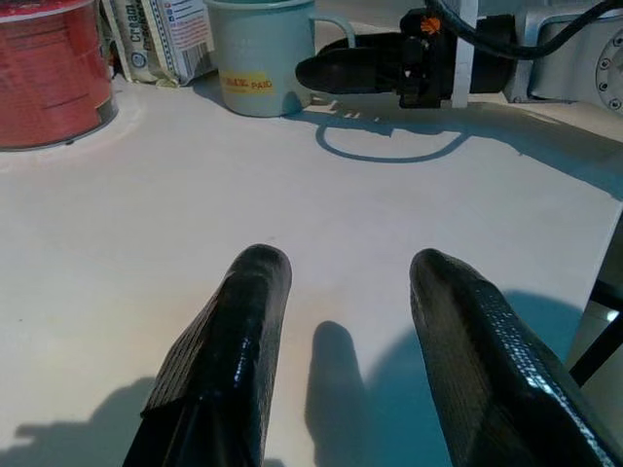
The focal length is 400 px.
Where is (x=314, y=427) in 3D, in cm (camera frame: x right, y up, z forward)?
(0.0, -6.6, 13.4)

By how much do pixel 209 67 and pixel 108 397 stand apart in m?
0.315

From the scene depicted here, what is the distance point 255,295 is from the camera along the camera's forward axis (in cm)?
7.5

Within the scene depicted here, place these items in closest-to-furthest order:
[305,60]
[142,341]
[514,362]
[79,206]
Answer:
[514,362] → [142,341] → [79,206] → [305,60]

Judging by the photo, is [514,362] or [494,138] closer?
[514,362]

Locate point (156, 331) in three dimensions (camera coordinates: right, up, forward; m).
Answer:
(-0.066, -0.040, 0.165)

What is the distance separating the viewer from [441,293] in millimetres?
81

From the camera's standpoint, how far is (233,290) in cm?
7.6

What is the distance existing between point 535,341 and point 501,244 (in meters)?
0.151

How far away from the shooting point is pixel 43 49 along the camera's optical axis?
248mm

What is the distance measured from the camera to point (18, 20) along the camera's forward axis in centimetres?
23.3

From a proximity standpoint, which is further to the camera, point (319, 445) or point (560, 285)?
point (560, 285)

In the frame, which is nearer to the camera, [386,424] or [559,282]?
[386,424]

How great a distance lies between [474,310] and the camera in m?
0.070

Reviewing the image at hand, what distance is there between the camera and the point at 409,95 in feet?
0.841

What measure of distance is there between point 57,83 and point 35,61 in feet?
0.058

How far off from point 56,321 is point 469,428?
0.558 ft

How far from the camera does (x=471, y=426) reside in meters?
0.066

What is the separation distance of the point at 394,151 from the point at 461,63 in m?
0.067

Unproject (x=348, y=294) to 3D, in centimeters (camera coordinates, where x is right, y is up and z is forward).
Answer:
(1.5, -2.7, 17.8)

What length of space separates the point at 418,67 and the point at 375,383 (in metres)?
0.190

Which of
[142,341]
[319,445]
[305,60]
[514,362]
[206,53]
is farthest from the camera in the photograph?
[206,53]

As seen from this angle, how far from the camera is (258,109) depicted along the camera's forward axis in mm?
314
